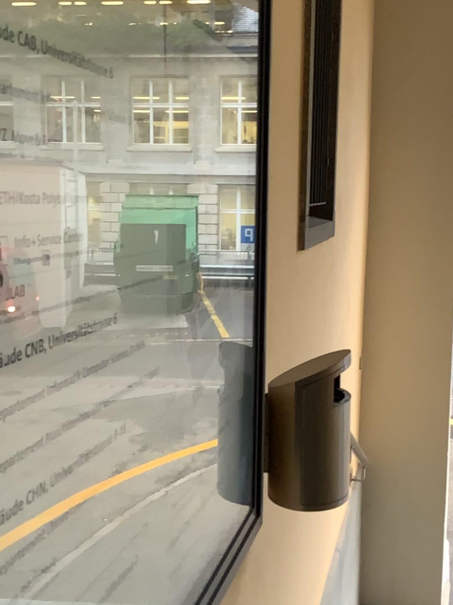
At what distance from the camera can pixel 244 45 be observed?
125 centimetres

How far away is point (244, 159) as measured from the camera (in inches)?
51.6

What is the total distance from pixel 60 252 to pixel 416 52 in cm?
352

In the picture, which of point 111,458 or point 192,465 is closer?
point 111,458

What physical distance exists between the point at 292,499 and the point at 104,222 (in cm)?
103

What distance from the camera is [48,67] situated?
0.68 meters

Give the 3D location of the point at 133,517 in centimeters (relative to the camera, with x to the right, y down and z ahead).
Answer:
(-11, 25, 93)

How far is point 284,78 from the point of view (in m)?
1.82

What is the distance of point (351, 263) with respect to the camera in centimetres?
301

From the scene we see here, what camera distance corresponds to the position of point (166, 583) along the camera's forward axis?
1.04m

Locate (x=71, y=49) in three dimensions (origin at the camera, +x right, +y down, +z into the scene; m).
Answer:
(-0.14, -0.23, 0.72)

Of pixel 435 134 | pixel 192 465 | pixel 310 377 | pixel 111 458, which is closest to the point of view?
pixel 111 458

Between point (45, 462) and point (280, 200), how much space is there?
49.0 inches

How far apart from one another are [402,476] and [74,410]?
3613 mm

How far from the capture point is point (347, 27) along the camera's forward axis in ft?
8.53

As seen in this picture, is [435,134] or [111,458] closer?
[111,458]

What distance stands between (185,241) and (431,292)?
3112mm

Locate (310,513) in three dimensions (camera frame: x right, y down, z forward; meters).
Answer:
(0.26, 0.64, 2.38)

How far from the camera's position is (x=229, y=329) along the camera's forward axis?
1317 mm

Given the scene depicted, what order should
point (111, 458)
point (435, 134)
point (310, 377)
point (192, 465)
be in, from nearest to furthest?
point (111, 458) → point (192, 465) → point (310, 377) → point (435, 134)

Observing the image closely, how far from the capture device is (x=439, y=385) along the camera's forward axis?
403 cm

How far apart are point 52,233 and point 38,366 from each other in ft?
0.38
